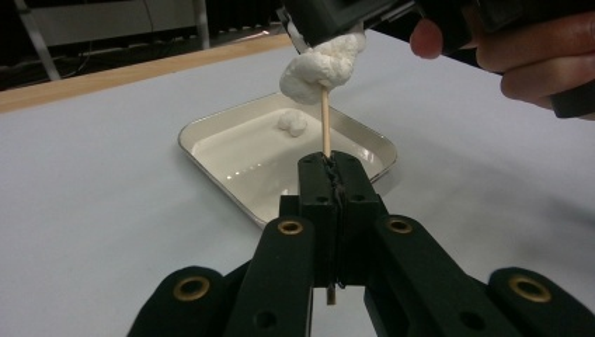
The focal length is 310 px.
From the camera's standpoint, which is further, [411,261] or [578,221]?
[578,221]

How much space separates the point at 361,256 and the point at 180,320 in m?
0.047

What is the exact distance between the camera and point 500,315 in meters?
0.047

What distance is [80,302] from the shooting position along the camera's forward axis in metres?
0.168

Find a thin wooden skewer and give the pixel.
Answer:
[324, 129]

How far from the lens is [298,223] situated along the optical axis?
0.241 feet

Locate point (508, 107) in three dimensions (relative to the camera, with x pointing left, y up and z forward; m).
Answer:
(-0.275, 0.080, 0.393)

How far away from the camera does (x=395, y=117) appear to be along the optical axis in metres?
0.349

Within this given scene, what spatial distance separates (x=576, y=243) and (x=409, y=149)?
0.146 m

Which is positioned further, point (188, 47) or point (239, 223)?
point (188, 47)

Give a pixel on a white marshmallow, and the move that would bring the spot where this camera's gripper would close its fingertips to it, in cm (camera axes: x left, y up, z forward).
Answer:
(319, 66), offset (0.0, 5.2, 1.8)

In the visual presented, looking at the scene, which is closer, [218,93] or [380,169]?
[380,169]

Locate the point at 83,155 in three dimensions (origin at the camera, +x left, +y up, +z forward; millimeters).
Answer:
(184, 12, 259)

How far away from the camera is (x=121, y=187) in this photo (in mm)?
235

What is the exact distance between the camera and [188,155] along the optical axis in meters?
0.243

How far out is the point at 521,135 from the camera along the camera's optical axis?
0.342 metres

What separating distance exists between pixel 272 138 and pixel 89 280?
0.593ft

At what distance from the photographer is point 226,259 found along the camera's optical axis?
7.71 inches
